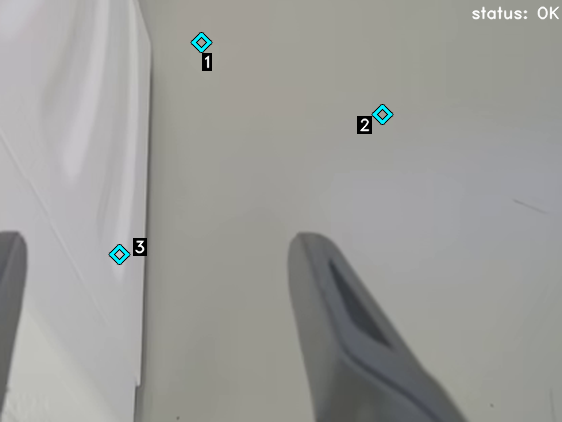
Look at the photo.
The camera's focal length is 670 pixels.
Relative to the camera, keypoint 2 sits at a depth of 56.2 centimetres.
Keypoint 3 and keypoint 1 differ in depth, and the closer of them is keypoint 3.
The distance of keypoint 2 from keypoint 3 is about 26.0 centimetres.
